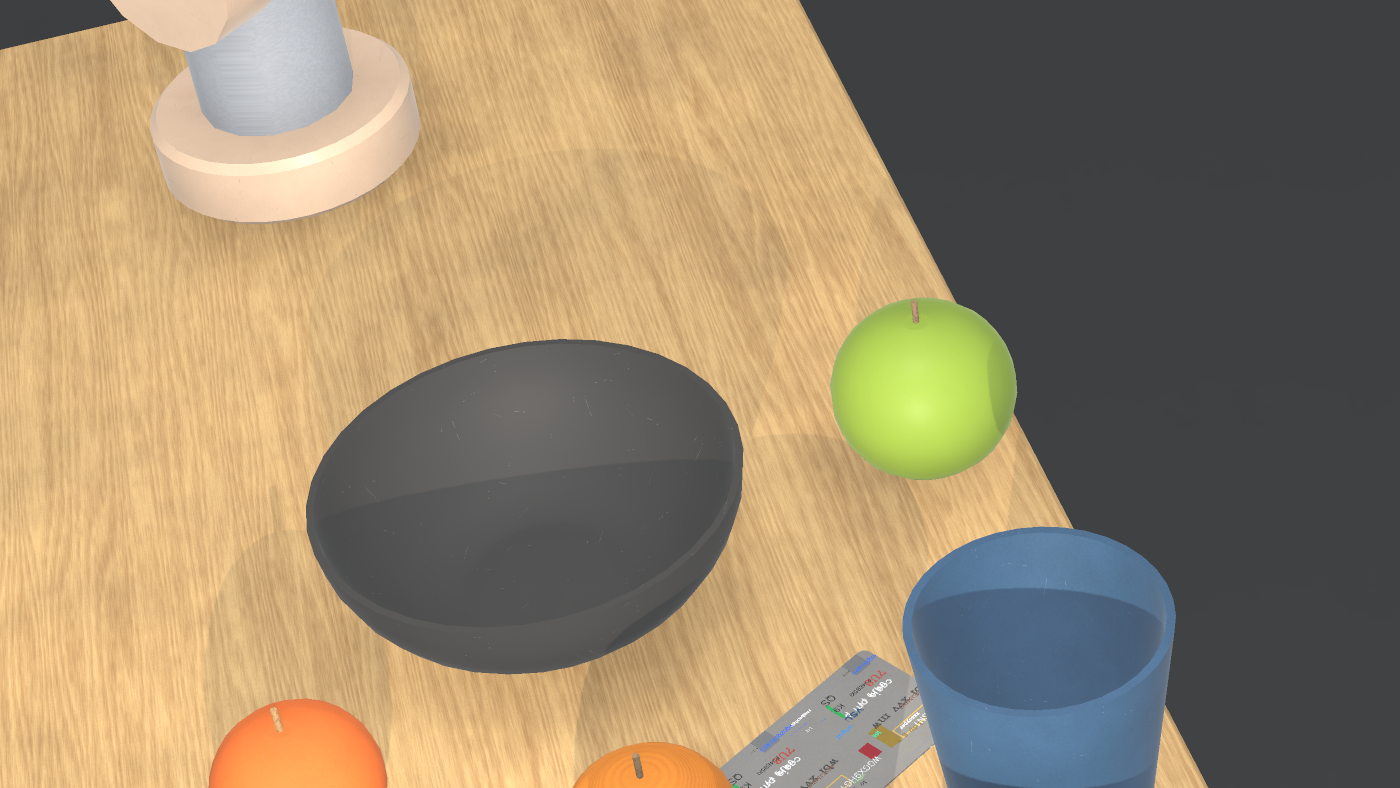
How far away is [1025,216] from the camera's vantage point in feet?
9.148

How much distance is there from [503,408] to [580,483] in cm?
4.5

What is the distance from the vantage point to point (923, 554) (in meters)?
1.113

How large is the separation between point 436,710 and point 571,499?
4.68 inches

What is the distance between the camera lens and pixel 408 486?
1.148 m

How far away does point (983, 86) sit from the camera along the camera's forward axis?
9.762 ft

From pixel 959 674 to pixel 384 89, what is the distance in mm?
527

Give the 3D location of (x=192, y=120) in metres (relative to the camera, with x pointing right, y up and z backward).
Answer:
(-0.246, 0.132, -1.368)

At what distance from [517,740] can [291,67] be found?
40.8cm

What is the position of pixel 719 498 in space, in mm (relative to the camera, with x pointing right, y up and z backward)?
(8, -41, -1108)

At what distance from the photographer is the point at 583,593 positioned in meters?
1.116

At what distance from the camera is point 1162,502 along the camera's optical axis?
244.1cm

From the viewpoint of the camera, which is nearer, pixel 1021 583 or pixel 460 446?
pixel 1021 583

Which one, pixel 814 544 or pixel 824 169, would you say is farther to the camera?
pixel 824 169

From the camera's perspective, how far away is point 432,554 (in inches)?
44.86

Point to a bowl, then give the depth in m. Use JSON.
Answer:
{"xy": [528, 504], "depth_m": 1.159}

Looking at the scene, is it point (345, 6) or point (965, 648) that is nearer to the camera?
point (965, 648)

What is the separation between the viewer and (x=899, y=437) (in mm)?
1108
